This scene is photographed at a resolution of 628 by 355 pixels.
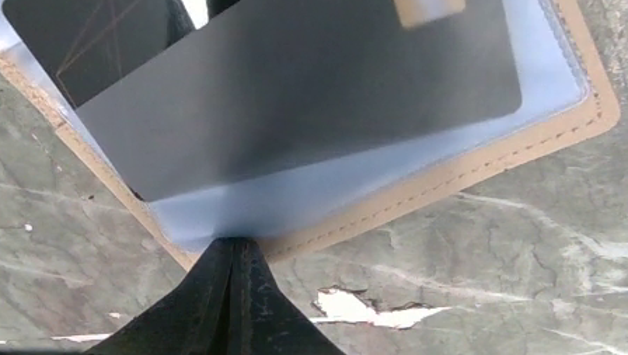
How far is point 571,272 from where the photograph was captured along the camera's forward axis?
15.3 cm

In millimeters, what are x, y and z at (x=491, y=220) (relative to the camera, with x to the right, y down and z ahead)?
(41, 10, 145)

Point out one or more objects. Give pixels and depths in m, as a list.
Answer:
- tan card holder (453, 173): 0.135 m
- black card marked VIP (327, 63): 0.116 m

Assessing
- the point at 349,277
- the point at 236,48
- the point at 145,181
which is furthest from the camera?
the point at 349,277

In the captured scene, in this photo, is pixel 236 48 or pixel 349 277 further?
pixel 349 277

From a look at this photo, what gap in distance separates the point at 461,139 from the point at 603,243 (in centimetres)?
4.8

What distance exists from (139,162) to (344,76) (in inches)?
1.93

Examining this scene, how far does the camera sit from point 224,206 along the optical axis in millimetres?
139

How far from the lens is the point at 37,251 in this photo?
158mm

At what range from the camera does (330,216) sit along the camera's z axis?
0.141m

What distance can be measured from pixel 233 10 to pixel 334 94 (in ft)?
0.084

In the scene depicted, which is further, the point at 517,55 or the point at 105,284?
the point at 105,284

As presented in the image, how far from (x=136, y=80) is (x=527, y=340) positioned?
122 mm

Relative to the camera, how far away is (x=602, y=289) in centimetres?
15.6

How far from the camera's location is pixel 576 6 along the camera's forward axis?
0.115 meters

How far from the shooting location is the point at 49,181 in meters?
0.144

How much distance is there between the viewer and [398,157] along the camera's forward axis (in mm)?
130

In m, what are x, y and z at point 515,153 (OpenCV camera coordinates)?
(0.042, -0.005, 0.132)
